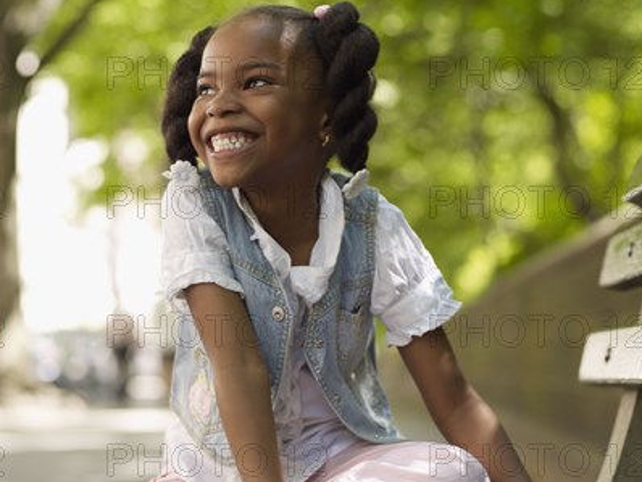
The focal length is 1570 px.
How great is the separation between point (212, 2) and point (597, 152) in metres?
7.68

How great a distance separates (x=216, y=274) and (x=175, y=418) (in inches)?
17.3

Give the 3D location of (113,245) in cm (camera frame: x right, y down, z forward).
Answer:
(-708, 16, 5333)

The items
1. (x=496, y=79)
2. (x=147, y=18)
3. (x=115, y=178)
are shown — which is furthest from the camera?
(x=115, y=178)

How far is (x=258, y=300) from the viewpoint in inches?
112

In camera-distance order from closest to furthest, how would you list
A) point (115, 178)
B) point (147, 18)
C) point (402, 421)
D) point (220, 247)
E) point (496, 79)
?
1. point (220, 247)
2. point (402, 421)
3. point (496, 79)
4. point (147, 18)
5. point (115, 178)

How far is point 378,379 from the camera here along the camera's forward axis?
3161 millimetres

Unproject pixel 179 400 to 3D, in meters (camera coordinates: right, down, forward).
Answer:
(-0.28, 0.31, 3.04)

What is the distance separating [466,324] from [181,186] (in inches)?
591

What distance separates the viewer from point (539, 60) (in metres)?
12.8

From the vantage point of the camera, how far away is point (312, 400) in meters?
2.98

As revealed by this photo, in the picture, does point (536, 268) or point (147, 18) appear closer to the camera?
point (536, 268)

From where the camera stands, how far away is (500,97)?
21.3 m

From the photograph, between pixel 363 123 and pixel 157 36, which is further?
pixel 157 36

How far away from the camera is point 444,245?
2601 cm

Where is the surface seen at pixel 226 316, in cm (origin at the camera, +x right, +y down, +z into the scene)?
(-17, 13, 275)

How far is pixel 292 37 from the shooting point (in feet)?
9.67

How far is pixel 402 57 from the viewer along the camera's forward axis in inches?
695

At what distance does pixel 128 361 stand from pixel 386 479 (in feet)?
91.0

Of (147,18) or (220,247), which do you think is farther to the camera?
(147,18)

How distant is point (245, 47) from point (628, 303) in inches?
152

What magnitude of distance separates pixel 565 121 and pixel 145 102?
9.45 m

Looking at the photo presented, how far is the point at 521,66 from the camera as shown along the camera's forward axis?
12817 millimetres
